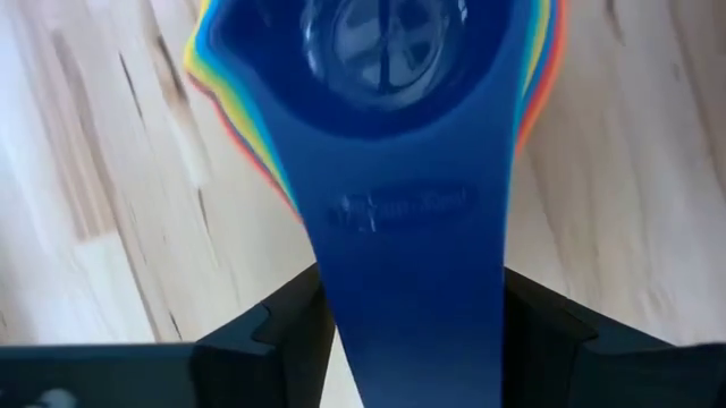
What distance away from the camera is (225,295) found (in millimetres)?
156

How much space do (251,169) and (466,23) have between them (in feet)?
0.36

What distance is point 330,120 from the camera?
0.223ft

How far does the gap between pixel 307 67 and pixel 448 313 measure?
0.06 meters

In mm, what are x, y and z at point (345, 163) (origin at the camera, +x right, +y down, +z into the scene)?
(-4, -8, 68)

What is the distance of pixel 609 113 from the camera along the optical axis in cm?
11.9

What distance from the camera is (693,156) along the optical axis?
0.12m

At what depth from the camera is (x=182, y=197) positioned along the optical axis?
0.516ft

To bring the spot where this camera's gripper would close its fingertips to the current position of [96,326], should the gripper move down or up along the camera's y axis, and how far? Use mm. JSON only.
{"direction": "down", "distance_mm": 38}

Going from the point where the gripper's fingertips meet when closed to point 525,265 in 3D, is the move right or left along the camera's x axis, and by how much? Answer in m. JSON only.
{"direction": "right", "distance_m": 0.046}

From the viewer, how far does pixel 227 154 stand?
151mm

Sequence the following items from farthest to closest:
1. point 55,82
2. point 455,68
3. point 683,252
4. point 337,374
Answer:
1. point 55,82
2. point 337,374
3. point 683,252
4. point 455,68

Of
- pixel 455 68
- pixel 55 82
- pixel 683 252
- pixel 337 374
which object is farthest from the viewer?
pixel 55 82

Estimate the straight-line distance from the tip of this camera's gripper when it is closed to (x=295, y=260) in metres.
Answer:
0.05

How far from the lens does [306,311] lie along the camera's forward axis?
0.235 ft

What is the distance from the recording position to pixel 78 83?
0.543 feet

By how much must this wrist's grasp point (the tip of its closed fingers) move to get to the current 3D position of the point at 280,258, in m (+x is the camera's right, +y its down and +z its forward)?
(-0.045, 0.002, 0.039)

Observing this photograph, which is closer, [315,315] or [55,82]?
[315,315]

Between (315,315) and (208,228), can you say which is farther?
(208,228)

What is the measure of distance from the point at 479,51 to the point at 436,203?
0.090ft

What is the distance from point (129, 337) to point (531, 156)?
0.19 m

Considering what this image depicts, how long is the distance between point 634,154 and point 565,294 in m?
0.05

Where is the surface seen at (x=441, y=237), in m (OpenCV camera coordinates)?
(0.014, 0.006, 0.070)

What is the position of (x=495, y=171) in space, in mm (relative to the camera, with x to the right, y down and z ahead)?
(23, -6, 66)

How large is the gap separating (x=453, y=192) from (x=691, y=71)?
0.344 feet

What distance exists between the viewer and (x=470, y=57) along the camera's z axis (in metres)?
0.06

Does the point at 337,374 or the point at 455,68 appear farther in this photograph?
the point at 337,374
